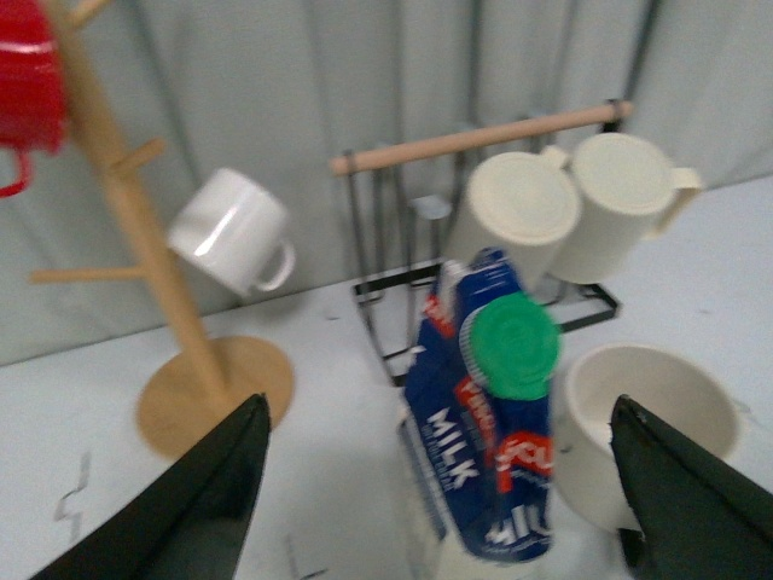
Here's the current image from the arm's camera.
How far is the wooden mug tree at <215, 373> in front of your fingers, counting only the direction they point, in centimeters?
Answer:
21.7 cm
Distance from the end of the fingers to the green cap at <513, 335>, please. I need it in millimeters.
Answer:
60 mm
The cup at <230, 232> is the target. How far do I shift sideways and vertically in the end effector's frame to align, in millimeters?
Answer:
left: 109 mm, down: 49 mm
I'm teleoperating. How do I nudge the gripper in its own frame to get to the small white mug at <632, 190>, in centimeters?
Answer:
right: 15.9 cm, down: 3.1 cm, forward: 24.2 cm
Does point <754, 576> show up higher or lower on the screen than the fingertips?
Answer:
lower
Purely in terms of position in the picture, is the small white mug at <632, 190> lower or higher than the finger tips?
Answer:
higher
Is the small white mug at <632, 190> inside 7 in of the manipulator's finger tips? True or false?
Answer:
false
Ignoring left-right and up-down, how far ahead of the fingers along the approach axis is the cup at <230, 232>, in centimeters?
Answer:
21.2 cm
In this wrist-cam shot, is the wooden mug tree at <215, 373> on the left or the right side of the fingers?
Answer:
left
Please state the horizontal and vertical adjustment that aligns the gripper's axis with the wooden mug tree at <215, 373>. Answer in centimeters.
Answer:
left: 14.1 cm, down: 16.9 cm
